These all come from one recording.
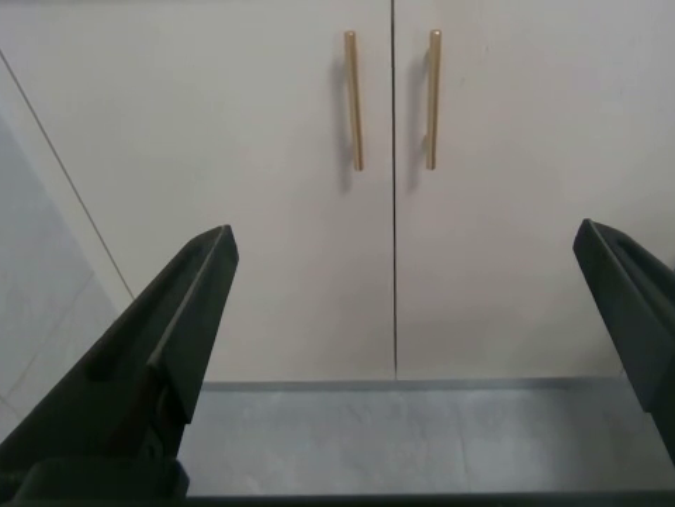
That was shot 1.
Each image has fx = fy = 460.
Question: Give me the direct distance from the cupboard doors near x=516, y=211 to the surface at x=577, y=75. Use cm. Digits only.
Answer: 17.5

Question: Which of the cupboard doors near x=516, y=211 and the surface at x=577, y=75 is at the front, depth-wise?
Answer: surface at x=577, y=75

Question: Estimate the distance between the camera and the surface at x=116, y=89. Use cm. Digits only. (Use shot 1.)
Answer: 49.7

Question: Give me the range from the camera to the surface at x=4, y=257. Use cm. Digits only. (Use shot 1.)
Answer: 53.5

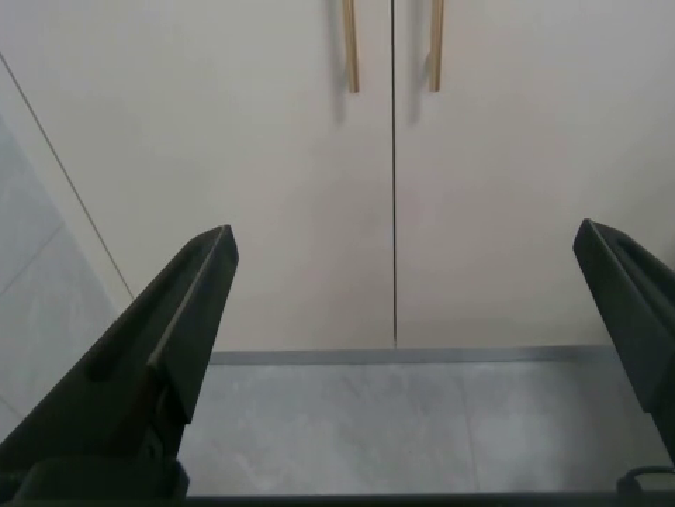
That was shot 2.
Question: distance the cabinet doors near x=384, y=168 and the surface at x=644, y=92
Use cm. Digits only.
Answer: 28.9

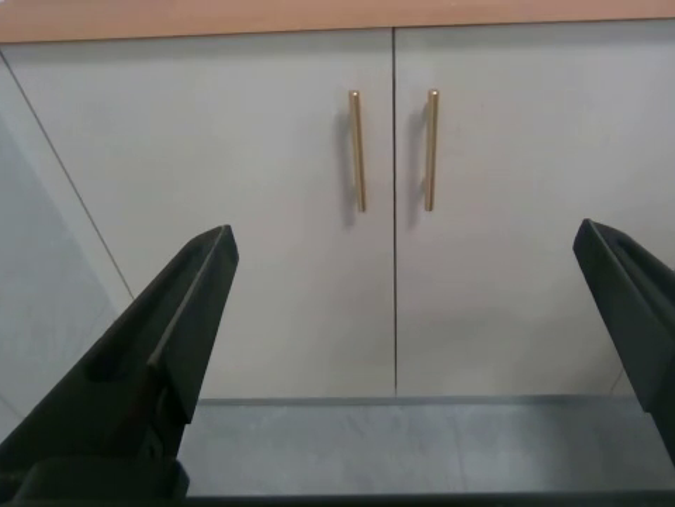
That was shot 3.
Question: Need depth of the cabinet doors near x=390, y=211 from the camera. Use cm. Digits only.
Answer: 57.6

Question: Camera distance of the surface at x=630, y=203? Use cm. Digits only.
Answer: 54.4

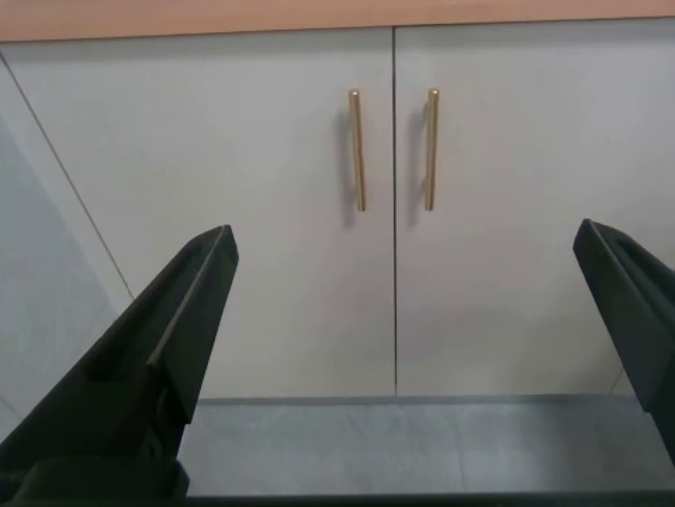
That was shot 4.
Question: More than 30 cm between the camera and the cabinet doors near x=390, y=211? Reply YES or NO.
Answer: YES.

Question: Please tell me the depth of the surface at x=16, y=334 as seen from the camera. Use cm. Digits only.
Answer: 55.0

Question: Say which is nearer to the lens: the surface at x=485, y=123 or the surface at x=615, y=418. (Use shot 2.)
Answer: surface at x=485, y=123

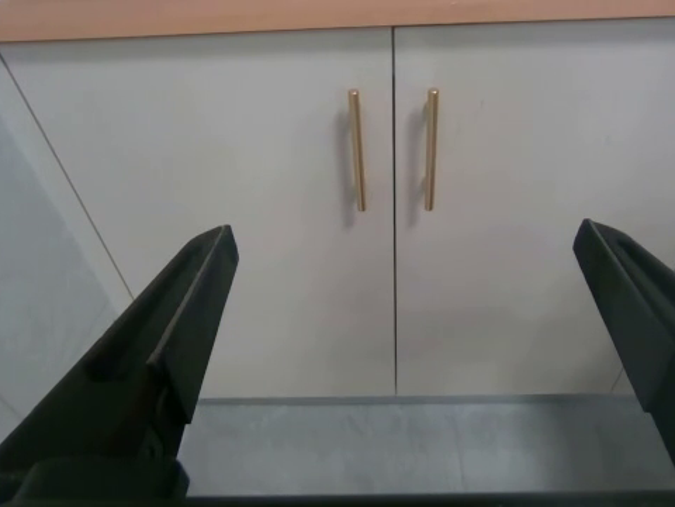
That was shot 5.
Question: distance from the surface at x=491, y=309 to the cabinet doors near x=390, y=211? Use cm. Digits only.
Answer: 24.5

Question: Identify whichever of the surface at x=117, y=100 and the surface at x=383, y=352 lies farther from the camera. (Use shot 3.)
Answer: surface at x=383, y=352

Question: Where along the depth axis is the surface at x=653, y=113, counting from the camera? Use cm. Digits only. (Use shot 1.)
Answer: 46.8

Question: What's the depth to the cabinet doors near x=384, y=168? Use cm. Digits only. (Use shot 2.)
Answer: 53.9

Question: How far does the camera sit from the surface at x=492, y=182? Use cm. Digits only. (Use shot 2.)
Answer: 54.1

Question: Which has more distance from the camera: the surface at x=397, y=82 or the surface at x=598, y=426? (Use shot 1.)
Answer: surface at x=598, y=426

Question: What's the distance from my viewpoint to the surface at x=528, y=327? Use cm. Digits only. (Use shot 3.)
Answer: 70.8

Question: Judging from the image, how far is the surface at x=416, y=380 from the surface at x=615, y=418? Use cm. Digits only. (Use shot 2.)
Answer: 34.3

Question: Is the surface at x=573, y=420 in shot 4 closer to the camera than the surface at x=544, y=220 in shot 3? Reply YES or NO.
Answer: NO.

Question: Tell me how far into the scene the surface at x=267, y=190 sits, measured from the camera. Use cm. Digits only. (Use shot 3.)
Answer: 56.6

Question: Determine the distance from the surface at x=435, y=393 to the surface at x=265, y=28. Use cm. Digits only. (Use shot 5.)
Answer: 67.3

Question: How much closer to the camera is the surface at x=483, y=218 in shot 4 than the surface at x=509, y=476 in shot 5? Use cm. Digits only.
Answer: 25.6

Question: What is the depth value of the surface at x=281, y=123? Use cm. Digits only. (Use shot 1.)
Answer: 50.7

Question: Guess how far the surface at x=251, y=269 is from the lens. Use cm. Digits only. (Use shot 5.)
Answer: 65.4

